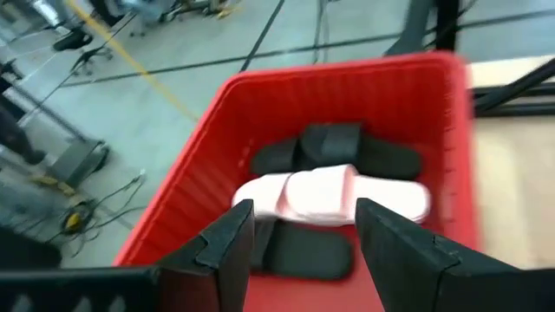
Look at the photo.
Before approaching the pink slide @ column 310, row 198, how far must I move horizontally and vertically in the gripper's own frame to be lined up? Right 1.8 inches / down 7.3 inches
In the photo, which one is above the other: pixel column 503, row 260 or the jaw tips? The jaw tips
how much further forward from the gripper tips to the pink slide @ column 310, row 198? Approximately 14.1 inches
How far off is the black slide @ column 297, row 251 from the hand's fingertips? Approximately 16.1 inches
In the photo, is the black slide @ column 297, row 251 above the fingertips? No
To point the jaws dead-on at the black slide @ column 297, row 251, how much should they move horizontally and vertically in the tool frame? Right 0.8 inches / down 10.5 inches
